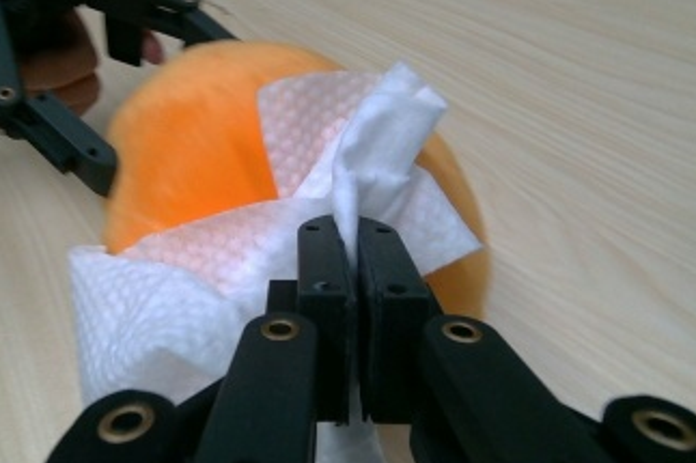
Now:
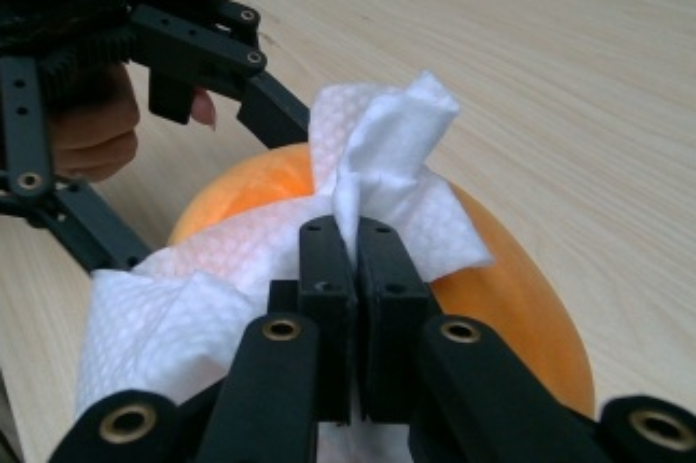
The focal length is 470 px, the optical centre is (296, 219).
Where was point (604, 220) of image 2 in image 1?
[559, 163]
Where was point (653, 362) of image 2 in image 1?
[606, 299]
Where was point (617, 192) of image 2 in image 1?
[573, 135]
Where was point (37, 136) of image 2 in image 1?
moved
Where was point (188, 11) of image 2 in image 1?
moved
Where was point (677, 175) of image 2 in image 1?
[634, 114]
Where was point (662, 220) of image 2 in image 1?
[618, 159]
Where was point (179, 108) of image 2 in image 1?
moved
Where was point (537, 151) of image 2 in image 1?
[493, 101]
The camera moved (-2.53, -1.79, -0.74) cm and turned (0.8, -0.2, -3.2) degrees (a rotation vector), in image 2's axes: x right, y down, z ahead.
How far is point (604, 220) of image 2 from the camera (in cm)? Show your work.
Match in image 1: (559, 163)
Lens distortion: small
With the camera's turn undone = (559, 163) rotated by (-0.8, 0.2, 3.2) degrees = (563, 184)
Parallax in x = 563 - 604 = -41 px
Pixels from centre = 563 - 296 = 267 px
Depth = (focal length * move right - pixels from centre * move ahead) / parallax = (470 * (-2.53) - 267 * (-0.74)) / (-41) = (-1189.1 - (-197.58)) / (-41) = -991.52 / (-41) = 24.2 cm
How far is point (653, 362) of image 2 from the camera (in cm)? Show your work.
Match in image 1: (606, 299)
Lens distortion: small
With the camera's turn undone = (606, 299) rotated by (-0.8, 0.2, 3.2) degrees = (604, 323)
Parallax in x = 604 - 653 = -49 px
Pixels from centre = 604 - 296 = 308 px
Depth = (focal length * move right - pixels from centre * move ahead) / parallax = (470 * (-2.53) - 308 * (-0.74)) / (-49) = (-1189.1 - (-227.92)) / (-49) = -961.18 / (-49) = 19.6 cm
